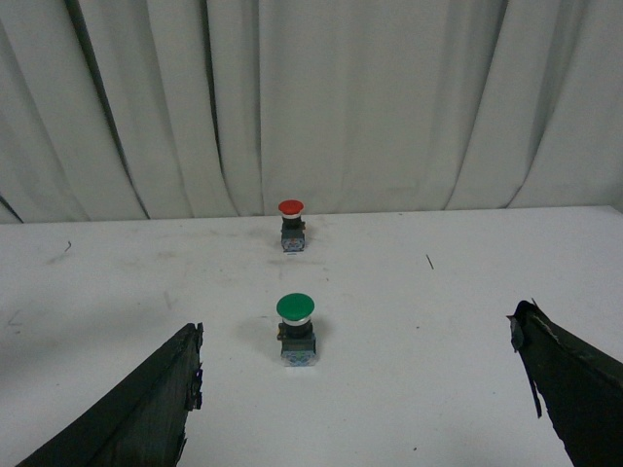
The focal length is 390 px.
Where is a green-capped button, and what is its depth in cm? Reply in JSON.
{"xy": [295, 306], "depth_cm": 38.5}
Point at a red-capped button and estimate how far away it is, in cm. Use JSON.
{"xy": [290, 206], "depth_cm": 58.0}
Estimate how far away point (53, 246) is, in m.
0.645
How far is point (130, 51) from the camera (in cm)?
53.1
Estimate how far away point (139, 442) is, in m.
0.072
